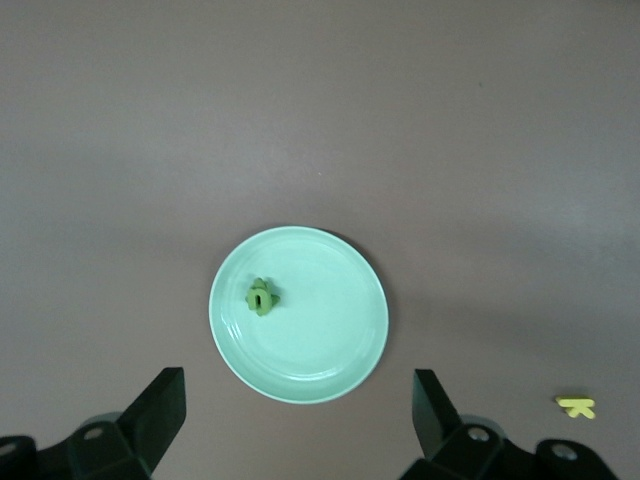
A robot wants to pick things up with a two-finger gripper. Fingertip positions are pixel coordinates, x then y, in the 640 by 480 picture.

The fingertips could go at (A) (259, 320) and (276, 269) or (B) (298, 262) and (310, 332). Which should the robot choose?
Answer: A

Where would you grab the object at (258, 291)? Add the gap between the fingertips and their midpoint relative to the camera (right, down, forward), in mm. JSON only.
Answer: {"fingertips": [[258, 259], [271, 327]], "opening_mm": 81, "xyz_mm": [-67, 57, 444]}

